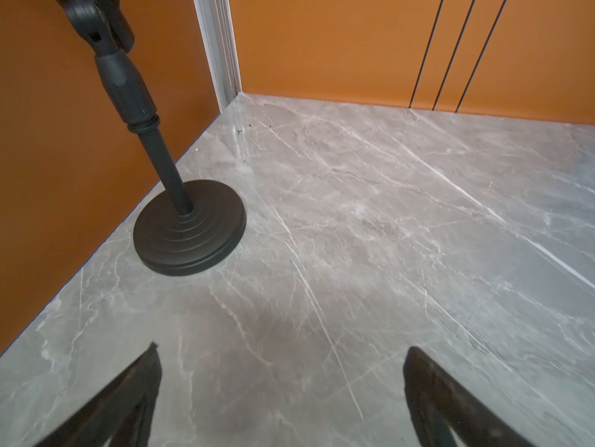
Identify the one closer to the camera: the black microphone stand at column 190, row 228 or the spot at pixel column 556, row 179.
That would be the black microphone stand at column 190, row 228.
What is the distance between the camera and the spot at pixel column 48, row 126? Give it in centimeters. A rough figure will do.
Close to 22 cm.
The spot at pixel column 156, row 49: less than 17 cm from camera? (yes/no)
no
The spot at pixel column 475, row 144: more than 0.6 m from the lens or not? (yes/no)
no
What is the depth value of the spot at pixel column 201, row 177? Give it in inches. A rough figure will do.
That's 12 in.
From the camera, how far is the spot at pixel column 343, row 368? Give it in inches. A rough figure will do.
I'd say 7 in.
